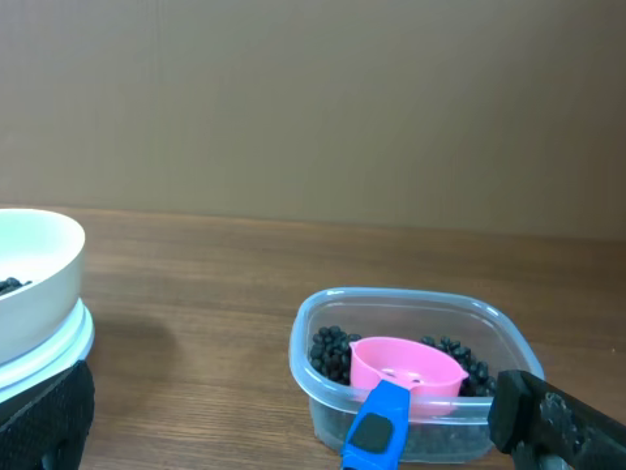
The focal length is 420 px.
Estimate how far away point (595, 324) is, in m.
0.437
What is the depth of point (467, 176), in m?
0.600
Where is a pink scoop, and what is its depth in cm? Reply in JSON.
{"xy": [401, 360], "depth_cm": 31.6}
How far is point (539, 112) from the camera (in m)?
0.557
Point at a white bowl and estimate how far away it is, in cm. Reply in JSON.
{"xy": [21, 243], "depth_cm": 37.9}
